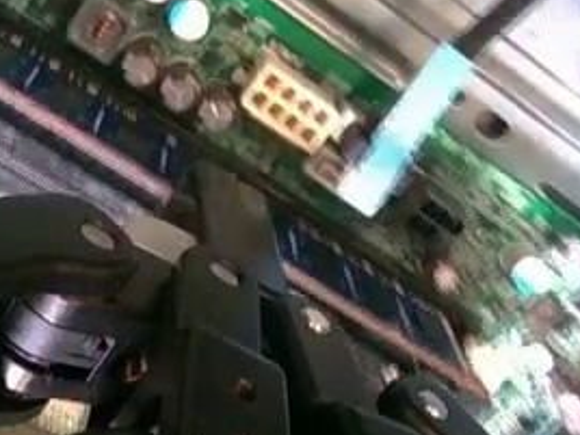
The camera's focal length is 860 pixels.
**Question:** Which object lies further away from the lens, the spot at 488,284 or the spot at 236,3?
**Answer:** The spot at 488,284.

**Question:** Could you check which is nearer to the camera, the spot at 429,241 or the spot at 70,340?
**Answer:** The spot at 70,340.

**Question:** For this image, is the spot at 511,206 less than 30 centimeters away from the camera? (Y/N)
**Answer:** Y.

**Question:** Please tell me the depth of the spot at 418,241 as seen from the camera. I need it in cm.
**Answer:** Approximately 19.7 centimeters.

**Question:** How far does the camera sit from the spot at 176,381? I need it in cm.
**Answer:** Approximately 9.0 centimeters.

